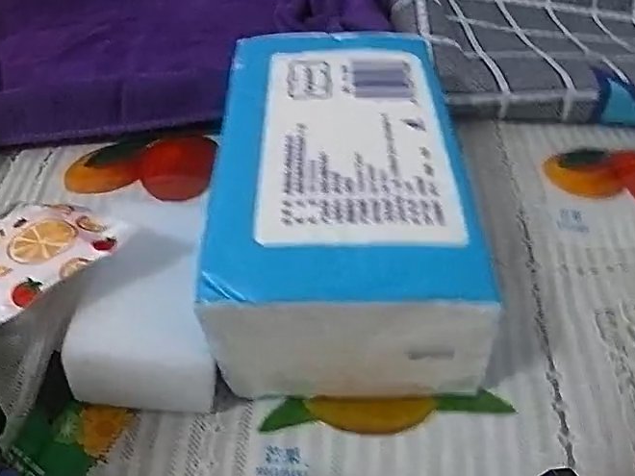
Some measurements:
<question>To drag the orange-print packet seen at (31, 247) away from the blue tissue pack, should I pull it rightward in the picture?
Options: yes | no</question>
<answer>no</answer>
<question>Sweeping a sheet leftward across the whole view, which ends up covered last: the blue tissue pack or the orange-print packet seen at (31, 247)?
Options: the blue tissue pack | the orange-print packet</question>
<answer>the orange-print packet</answer>
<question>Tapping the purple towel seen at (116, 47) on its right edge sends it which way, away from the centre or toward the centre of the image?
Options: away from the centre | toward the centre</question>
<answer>away from the centre</answer>
